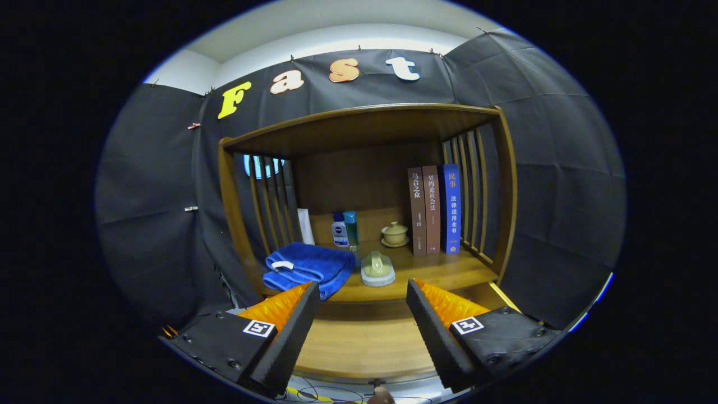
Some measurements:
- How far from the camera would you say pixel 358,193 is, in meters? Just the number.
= 0.622
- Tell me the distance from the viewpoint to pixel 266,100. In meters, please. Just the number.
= 0.849
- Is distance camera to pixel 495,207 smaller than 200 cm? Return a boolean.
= True
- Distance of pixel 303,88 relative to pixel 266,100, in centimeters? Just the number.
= 25.7
